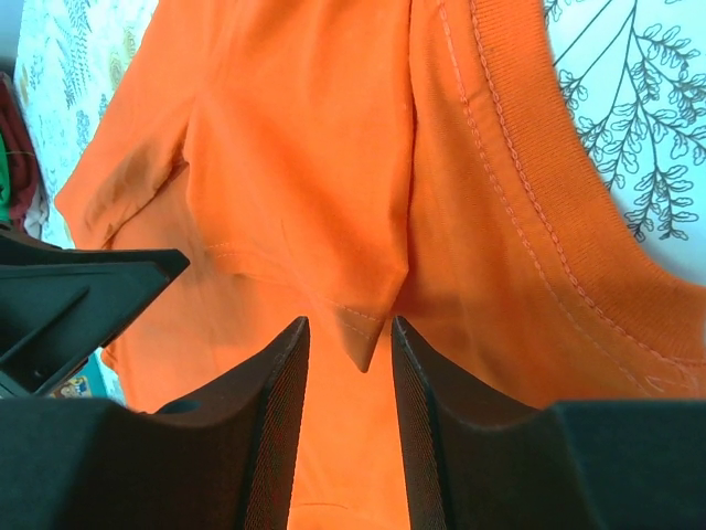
The picture puts pixel (371, 301) at a depth of 152 millimeters.
The picture puts pixel (317, 199) at a depth of 172 millimeters.
The picture puts pixel (25, 59) at a depth of 546 millimeters.
The picture puts pixel (510, 162) at a depth of 125 millimeters.
The picture puts pixel (645, 263) at a depth of 102 millimeters.
The picture puts pixel (688, 220) at a depth of 102 millimeters.
Pixel (435, 295) lies at roughly 156 millimeters from the camera.
